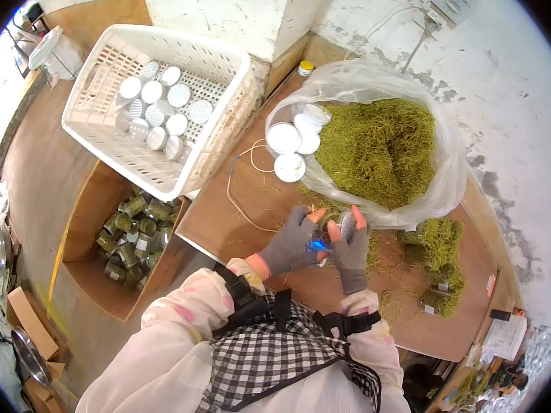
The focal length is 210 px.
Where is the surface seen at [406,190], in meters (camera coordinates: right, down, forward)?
(0.461, -0.060, 0.644)

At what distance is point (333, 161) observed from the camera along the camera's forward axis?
2.010 feet

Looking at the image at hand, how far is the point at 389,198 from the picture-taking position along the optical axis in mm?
635

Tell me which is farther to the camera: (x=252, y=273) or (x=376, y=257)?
(x=376, y=257)

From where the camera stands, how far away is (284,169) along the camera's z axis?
0.569 metres

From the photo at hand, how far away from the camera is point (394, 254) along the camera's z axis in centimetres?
62.9

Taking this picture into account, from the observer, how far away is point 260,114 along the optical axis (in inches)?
24.08

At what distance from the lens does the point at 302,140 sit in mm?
568

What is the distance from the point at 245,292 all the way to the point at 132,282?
3.143ft

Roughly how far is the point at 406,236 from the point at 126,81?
111.5cm

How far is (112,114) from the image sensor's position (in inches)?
23.63

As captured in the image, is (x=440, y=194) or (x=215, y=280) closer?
(x=215, y=280)

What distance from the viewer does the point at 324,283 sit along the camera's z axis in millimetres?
576

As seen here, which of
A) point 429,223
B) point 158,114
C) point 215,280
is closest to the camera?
point 215,280

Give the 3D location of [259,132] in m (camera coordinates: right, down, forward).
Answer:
(-0.045, -0.212, 0.582)

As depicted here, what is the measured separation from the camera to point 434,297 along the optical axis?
569mm

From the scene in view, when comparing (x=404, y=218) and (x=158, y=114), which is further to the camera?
(x=158, y=114)

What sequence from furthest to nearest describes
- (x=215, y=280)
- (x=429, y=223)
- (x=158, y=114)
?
(x=158, y=114) > (x=429, y=223) > (x=215, y=280)

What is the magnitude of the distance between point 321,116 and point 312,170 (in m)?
0.165

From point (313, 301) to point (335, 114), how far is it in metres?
0.568

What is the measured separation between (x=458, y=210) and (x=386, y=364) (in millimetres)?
934

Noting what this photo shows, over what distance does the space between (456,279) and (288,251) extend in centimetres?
67.1

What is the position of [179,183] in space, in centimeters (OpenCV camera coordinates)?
(-19.3, -4.8, 39.6)
